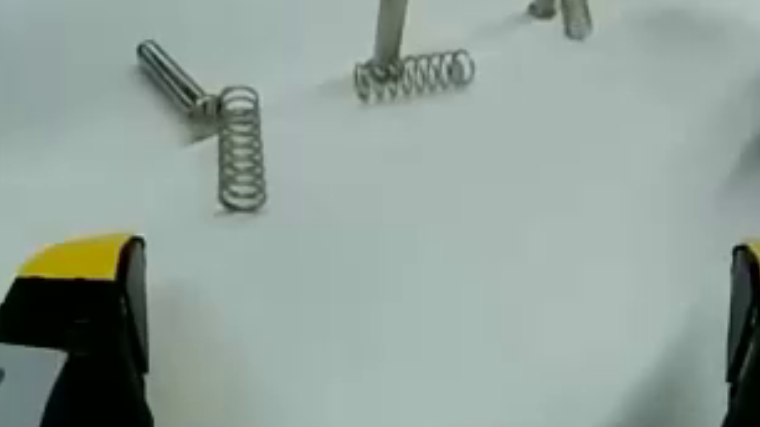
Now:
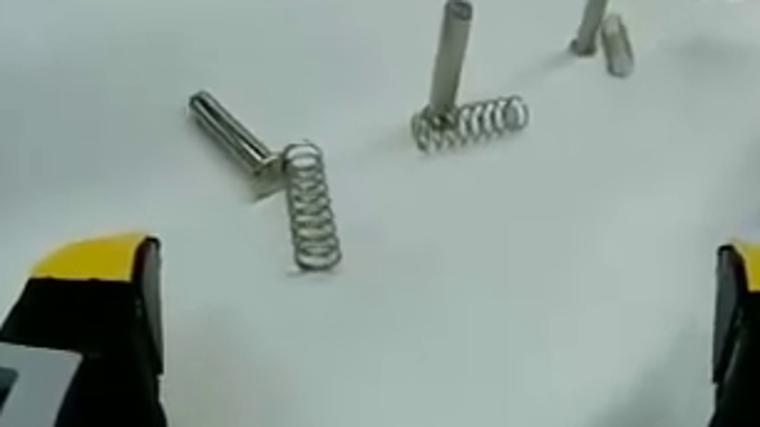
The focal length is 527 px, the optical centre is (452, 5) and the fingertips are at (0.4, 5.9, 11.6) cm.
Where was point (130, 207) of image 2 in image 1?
[72, 153]
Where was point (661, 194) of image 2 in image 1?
[615, 155]
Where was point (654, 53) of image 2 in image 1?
[616, 21]
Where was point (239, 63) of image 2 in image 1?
[191, 17]
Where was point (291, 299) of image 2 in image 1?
[218, 240]
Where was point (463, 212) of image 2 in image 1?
[399, 159]
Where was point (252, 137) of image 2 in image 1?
[191, 82]
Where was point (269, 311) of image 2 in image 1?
[197, 252]
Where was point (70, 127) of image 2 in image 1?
[24, 77]
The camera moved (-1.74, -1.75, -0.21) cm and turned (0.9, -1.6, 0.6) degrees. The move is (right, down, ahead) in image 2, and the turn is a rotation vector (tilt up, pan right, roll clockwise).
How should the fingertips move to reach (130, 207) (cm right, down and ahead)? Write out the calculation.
In image 1: (72, 153)
Lens distortion: too large to triangulate
Depth ≈ 15.7 cm
Right of the camera ≈ -11.8 cm
Down from the camera ≈ 7.4 cm
From the fingertips = (right, down, depth) - fingertips = (-11.8, 7.4, 15.7) - (0.4, 5.9, 11.6) = (-12.2, 1.5, 4.1) cm
Would the fingertips close on that exact spot? no
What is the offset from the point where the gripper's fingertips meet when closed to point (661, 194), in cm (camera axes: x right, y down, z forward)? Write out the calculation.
In image 1: (615, 155)
Lens distortion: too large to triangulate
Depth ≈ 20.6 cm
Right of the camera ≈ 9.1 cm
Down from the camera ≈ 8.3 cm
From the fingertips = (right, down, depth) - fingertips = (9.1, 8.3, 20.6) - (0.4, 5.9, 11.6) = (8.7, 2.4, 9.0) cm
Would the fingertips close on that exact spot? no
